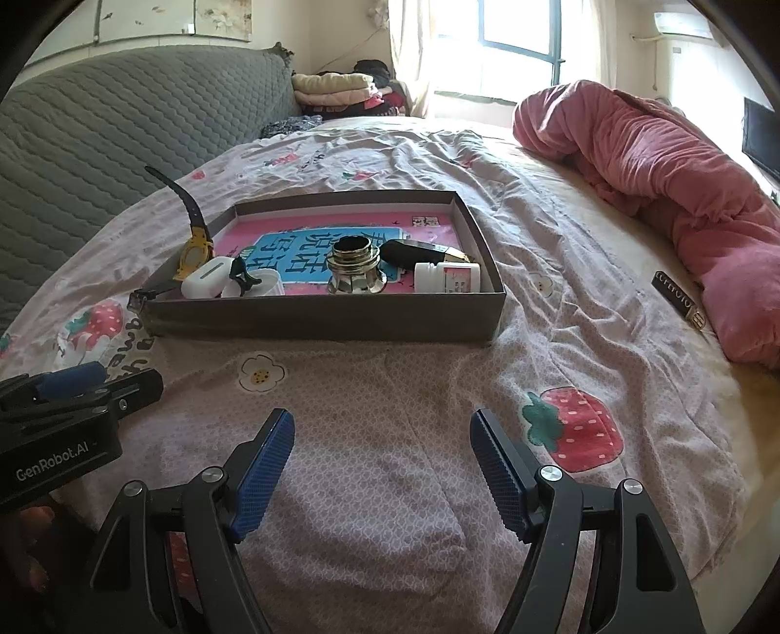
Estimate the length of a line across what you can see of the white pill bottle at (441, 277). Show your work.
Physical size ~ 4.7 cm
Endpoints: (414, 277), (480, 277)
Size in the image = 480 - 414 = 66 px
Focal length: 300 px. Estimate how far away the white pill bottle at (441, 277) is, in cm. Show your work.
Distance = focal length * physical size / size in the image = 300 * 4.7 / 66 = 21.4 cm
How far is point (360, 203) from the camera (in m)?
0.360
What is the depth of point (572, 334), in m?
0.207
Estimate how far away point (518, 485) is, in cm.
7.0
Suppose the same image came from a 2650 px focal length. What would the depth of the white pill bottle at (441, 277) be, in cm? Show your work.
Distance = focal length * physical size / size in the image = 2650 * 4.7 / 66 = 188.7 cm
